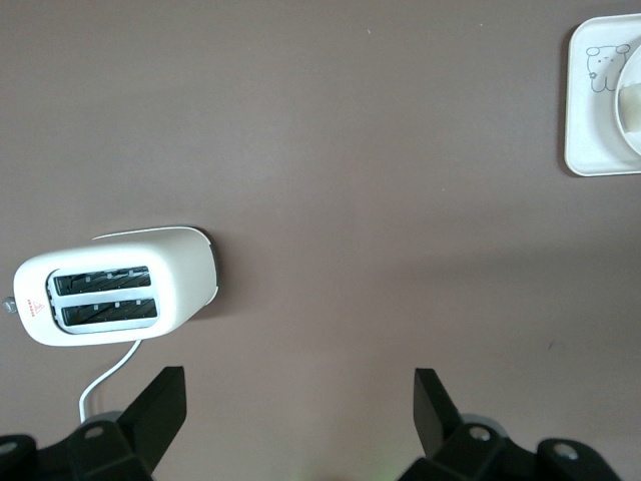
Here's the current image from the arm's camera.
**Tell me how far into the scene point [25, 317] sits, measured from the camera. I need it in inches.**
19.4 inches

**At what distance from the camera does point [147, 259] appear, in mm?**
481 millimetres

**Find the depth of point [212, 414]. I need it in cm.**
68.3 centimetres

